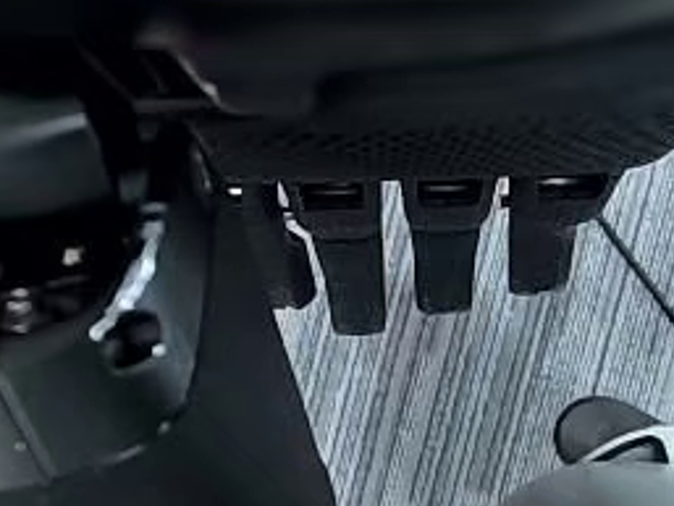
How far into the scene is the surface at (61, 483), counting from the camera (centimeters)?
=> 6.6 centimeters
Give me the range from the camera to the surface at (82, 250). Report lengths in centimeters.
=> 6.6 centimeters
what is distance of the surface at (247, 111) to the camera
Report lengths in centimeters.
=> 6.6 centimeters
Could you work out the distance between the surface at (82, 250) and the surface at (247, 111) (centimeters)?
=> 1.7 centimeters
What is the depth value of the surface at (460, 344) (centimeters)?
=> 56.4 centimeters
Need to know the nearer one: the surface at (465, 153) or the surface at (449, 266).
=> the surface at (465, 153)
What's the distance from my viewpoint to the surface at (656, 370) (centimeters)?
=> 53.9 centimeters
